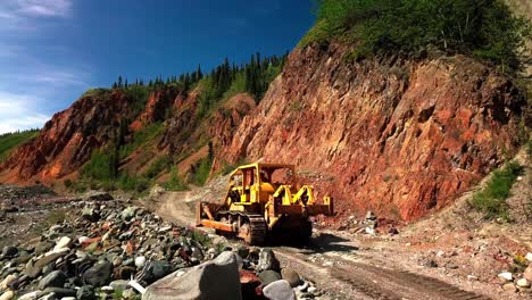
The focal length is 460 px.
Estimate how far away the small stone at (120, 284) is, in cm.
893.8
